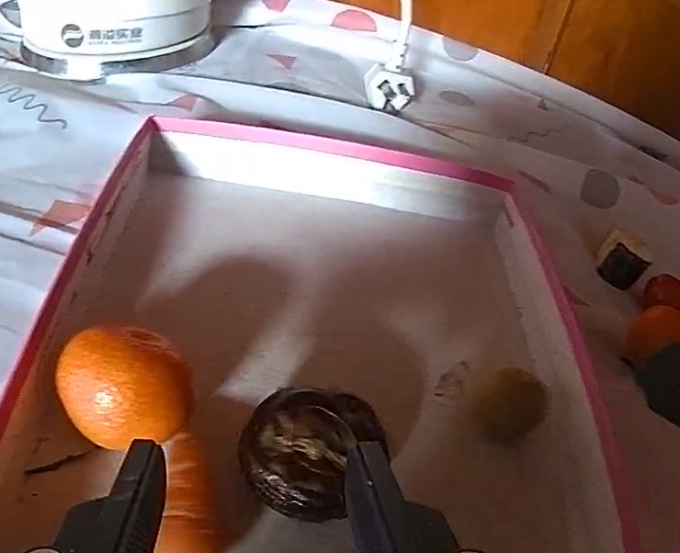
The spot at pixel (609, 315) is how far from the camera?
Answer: I'd estimate 11.0 inches.
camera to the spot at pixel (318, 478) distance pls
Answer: Maybe 5.8 inches.
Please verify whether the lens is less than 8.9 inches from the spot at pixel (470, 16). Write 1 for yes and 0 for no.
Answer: 0
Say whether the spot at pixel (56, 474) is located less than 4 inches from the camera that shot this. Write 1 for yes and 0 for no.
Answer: 0
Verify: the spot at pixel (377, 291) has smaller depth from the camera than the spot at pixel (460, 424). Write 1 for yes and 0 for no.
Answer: 0
